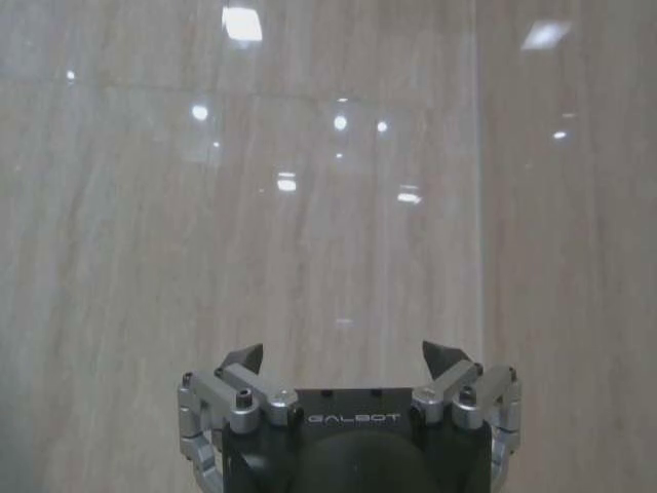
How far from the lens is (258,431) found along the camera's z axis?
4.83 inches

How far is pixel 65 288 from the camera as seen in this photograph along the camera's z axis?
0.569m

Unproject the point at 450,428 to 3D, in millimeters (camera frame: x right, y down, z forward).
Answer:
(44, 50, 126)

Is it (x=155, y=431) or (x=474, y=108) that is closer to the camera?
(x=155, y=431)

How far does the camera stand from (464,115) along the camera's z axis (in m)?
0.603

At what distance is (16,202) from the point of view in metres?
0.596

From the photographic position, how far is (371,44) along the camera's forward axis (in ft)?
2.073

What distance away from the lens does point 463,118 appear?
1.975 feet

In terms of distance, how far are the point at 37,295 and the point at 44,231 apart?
85 mm

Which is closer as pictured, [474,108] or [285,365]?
[285,365]

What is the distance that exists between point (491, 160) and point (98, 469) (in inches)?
28.74

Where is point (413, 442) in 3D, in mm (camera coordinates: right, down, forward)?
(28, 50, 118)

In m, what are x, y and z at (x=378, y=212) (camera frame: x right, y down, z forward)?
(0.075, -0.052, 0.577)

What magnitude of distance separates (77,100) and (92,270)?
0.835ft

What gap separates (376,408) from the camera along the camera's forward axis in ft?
0.429

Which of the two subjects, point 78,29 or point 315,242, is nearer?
point 315,242

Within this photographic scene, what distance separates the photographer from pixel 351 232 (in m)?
0.572

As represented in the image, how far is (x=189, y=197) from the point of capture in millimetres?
588

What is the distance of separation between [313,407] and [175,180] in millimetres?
557

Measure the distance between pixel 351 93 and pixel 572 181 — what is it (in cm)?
37.9

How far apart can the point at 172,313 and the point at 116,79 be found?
36.2cm
